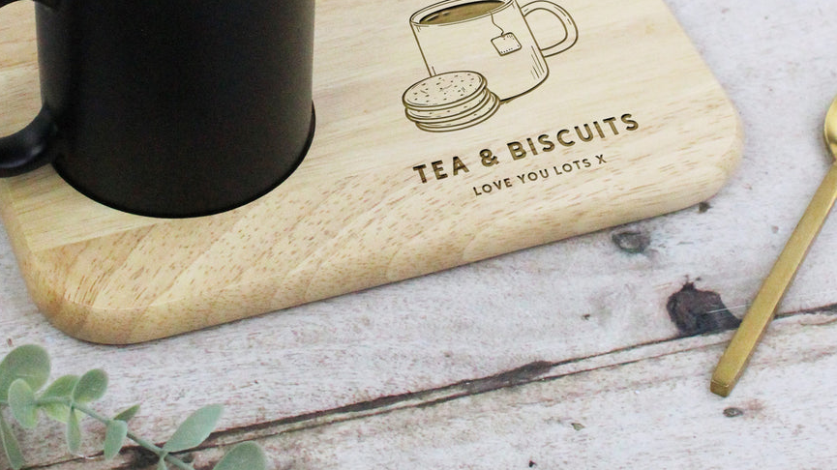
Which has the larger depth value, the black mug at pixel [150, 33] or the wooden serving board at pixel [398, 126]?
Of the two, the black mug at pixel [150, 33] and the wooden serving board at pixel [398, 126], the farther is the wooden serving board.

